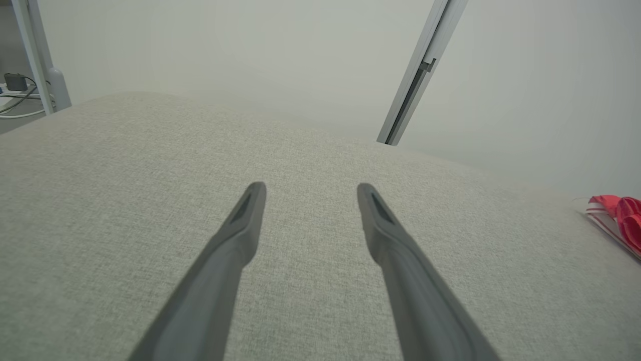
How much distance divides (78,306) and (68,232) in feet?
0.21

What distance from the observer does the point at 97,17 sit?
0.60 metres

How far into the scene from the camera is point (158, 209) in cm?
20.4

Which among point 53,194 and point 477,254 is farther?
point 477,254

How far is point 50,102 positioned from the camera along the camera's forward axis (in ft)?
2.42

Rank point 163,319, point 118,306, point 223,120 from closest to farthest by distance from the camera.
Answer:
point 163,319
point 118,306
point 223,120

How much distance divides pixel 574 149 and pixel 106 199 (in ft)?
3.73

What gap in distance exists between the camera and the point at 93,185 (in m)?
0.21

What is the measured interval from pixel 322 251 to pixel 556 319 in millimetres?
217

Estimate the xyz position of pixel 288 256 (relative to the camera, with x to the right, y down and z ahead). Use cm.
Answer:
(-2.5, 6.8, 19.5)

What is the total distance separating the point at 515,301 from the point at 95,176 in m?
0.40

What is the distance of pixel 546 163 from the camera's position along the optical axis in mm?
776

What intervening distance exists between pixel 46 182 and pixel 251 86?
545 mm

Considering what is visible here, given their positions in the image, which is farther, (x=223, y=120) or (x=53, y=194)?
(x=223, y=120)

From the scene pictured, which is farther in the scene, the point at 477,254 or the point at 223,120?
the point at 223,120

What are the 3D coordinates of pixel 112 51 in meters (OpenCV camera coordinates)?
(-0.571, -0.331, 0.648)

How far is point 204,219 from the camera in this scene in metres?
0.21

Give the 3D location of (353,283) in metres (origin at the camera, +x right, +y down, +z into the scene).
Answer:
(0.026, 0.087, 0.189)

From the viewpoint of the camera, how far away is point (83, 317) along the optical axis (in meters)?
0.13

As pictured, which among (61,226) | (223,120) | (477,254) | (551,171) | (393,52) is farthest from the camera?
(551,171)

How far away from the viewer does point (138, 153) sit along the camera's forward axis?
0.26 metres

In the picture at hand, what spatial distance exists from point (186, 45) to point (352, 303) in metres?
0.73

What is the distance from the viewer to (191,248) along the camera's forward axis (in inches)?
7.17
